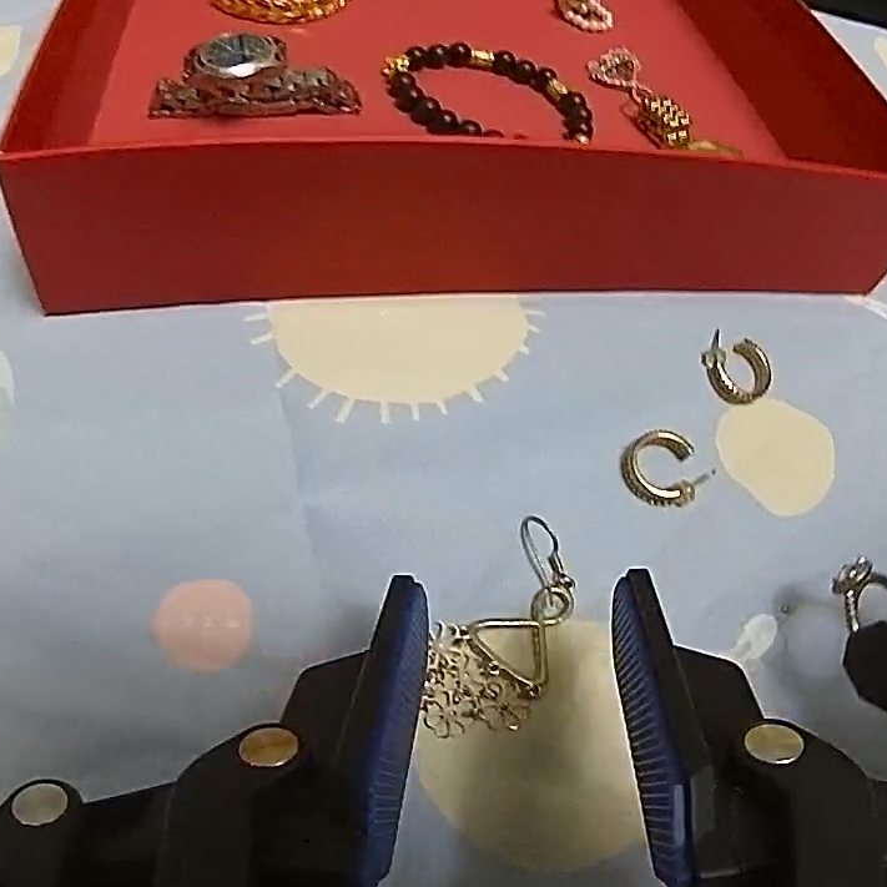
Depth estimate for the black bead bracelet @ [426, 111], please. about 22.2 centimetres
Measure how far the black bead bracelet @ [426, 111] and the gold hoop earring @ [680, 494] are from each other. about 13.7 centimetres
